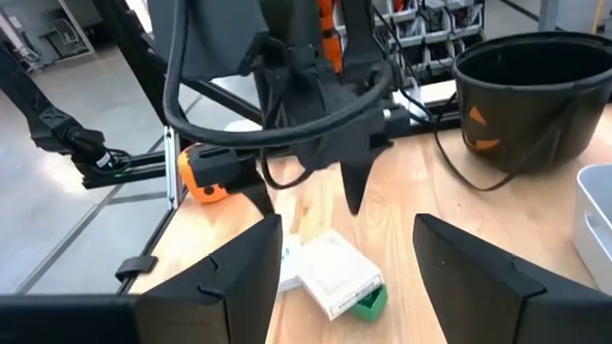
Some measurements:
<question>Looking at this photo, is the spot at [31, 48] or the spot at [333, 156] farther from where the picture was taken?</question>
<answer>the spot at [31, 48]</answer>
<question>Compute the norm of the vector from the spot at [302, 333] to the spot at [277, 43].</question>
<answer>278 millimetres</answer>
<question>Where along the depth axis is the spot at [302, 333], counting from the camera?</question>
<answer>341 millimetres</answer>
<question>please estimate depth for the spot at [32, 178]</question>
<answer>3253 millimetres</answer>
